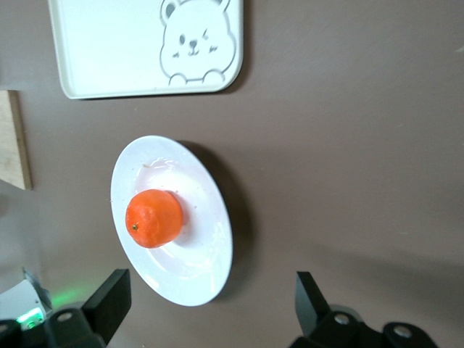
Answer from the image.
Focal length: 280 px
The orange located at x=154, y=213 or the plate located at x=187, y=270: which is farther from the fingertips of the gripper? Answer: plate
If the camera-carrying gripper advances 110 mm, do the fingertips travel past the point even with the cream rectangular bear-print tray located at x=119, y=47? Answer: No.
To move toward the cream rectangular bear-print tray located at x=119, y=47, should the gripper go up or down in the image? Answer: up
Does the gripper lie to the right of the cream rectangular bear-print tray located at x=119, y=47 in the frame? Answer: Yes.
